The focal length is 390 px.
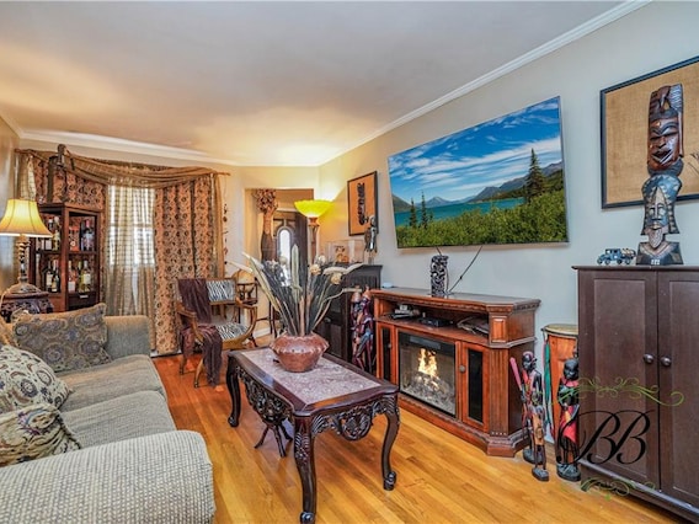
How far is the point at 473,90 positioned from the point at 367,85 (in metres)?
0.82

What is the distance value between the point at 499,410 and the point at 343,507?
111 centimetres

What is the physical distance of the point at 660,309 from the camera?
1725 mm

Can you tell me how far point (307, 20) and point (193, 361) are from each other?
3.78 m

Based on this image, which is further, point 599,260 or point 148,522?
point 599,260

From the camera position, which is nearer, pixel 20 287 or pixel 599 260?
pixel 599 260

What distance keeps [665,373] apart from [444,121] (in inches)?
93.4

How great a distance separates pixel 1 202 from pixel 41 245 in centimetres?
50

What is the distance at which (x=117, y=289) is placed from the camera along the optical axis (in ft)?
14.5

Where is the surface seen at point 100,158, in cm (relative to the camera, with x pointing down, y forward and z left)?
(-119, 437, 284)

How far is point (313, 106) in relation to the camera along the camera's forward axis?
3.41m

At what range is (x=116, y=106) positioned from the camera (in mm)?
3323

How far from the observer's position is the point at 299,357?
7.09 ft

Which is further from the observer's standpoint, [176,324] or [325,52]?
[176,324]

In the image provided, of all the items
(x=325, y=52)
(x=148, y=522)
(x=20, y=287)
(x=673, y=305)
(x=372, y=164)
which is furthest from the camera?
(x=372, y=164)

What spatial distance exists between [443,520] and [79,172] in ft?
15.3

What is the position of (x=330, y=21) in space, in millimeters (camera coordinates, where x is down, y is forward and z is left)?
(-1368, 2198, 109)

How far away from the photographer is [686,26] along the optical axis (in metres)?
1.93

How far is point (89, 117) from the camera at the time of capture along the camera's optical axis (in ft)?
11.7

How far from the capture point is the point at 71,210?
12.4 ft

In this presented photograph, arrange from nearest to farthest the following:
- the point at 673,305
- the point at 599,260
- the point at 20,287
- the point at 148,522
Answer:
the point at 148,522 < the point at 673,305 < the point at 599,260 < the point at 20,287

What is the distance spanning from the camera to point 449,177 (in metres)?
3.09

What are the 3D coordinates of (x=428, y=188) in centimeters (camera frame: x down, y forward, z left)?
(-62, 328, -67)
